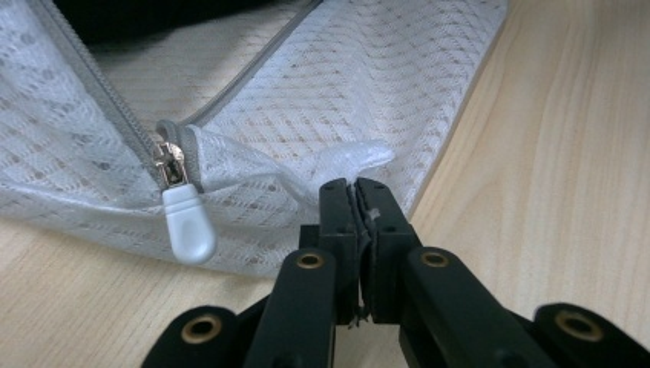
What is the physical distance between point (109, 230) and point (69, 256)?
2.8cm

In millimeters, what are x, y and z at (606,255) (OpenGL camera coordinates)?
(96, -24, -113)

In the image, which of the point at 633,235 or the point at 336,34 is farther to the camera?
the point at 336,34

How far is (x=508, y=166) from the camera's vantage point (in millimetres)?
126

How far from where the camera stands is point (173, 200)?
0.077 m

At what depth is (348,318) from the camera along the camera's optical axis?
0.074 metres

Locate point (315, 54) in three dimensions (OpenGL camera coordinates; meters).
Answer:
(-0.004, 0.055, -0.141)

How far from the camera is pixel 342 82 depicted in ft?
0.413

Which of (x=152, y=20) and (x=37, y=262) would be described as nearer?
(x=37, y=262)

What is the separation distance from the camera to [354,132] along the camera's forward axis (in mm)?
113

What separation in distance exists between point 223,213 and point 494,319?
2.55 inches

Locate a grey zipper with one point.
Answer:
[100, 85]

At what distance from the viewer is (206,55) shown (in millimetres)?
150

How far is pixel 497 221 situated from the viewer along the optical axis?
0.382ft

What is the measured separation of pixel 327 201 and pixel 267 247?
0.021 meters

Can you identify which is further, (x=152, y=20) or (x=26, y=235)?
(x=152, y=20)

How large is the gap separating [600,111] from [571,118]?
15mm

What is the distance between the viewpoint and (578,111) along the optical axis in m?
0.139
